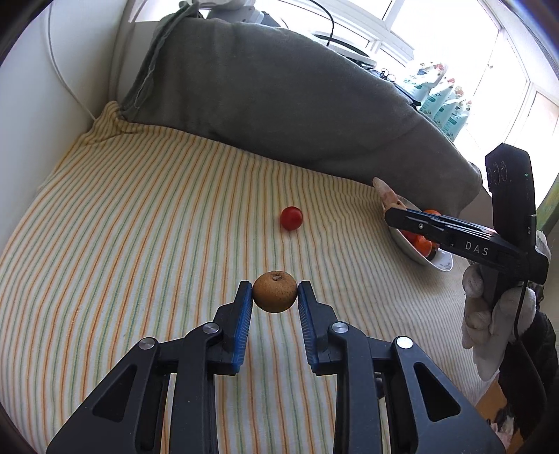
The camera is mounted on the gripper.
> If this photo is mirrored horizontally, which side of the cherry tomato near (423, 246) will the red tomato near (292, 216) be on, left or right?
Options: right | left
right
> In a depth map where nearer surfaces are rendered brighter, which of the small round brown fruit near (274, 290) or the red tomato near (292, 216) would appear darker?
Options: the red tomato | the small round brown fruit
the red tomato
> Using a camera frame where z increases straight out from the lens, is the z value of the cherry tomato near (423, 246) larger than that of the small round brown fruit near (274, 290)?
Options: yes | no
yes
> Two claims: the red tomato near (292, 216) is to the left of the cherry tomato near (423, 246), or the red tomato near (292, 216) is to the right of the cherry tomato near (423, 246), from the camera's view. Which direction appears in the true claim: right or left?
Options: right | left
left
